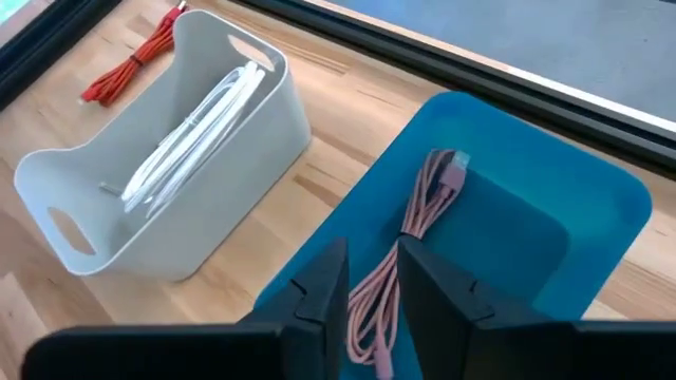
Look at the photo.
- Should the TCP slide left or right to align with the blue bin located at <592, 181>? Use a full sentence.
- The blue bin located at <592, 181> lies to the gripper's right.
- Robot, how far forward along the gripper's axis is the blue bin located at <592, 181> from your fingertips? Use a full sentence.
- The fingertips would draw even with the blue bin located at <592, 181> after a forward move of 3.2 in.
